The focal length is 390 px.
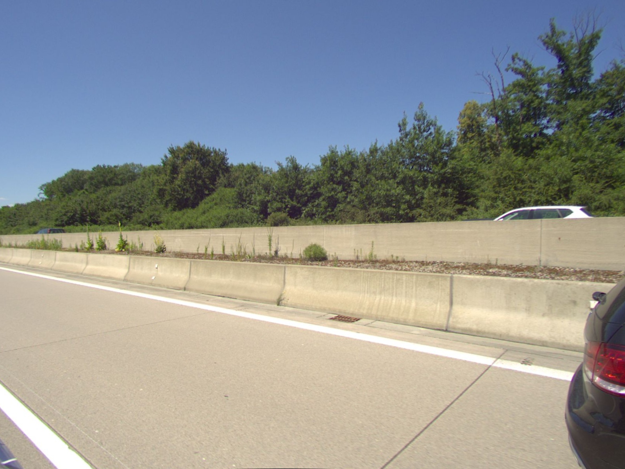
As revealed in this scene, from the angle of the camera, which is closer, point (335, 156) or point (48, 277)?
point (48, 277)

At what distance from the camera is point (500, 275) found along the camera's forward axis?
712 cm

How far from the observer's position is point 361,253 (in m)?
9.81

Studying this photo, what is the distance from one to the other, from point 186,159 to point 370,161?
37.9 m

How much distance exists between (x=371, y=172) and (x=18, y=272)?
2937cm

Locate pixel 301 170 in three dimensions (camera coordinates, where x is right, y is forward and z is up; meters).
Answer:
(-1.35, 46.49, 7.46)

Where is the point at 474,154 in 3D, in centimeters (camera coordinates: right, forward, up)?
(1618, 4019, 772)

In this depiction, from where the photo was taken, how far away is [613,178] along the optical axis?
26026mm

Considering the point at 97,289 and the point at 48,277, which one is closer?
the point at 97,289

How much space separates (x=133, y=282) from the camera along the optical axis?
1194 cm

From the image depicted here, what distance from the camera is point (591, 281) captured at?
2.85 metres

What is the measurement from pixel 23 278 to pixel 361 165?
30.4 metres

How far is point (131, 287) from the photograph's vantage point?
36.2 feet

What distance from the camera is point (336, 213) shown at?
39294mm

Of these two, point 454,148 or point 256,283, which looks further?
point 454,148

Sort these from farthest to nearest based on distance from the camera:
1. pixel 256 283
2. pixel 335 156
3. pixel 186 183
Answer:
pixel 186 183
pixel 335 156
pixel 256 283

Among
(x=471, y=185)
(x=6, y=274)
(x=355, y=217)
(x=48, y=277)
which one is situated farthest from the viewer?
(x=355, y=217)

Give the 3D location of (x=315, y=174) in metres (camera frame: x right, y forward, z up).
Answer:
(0.31, 43.01, 6.42)

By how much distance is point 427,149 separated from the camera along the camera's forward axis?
108 ft

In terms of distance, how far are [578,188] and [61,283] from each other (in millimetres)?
28729

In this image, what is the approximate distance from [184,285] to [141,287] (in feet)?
5.54

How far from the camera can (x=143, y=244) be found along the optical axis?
16.3 m

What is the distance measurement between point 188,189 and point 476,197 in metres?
44.6
